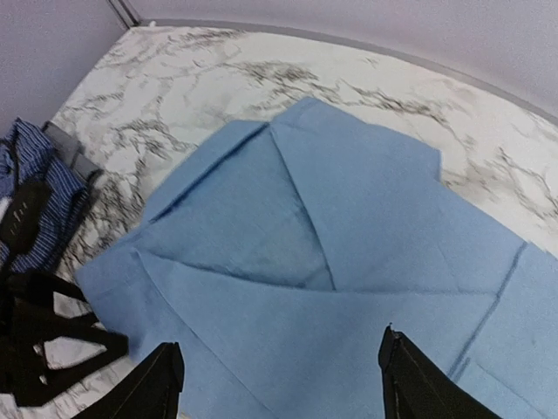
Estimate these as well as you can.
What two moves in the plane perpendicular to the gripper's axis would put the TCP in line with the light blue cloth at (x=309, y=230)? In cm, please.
right: 2.9 centimeters, down: 3.1 centimeters
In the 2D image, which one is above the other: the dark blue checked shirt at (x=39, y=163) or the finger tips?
the dark blue checked shirt at (x=39, y=163)
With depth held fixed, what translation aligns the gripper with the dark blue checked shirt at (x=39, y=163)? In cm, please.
left: 28.1 centimeters, up: 1.0 centimeters
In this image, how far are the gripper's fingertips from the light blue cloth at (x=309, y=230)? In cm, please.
about 14.6 centimeters
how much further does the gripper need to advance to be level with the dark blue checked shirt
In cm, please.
about 22.0 centimeters
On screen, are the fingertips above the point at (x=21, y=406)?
yes
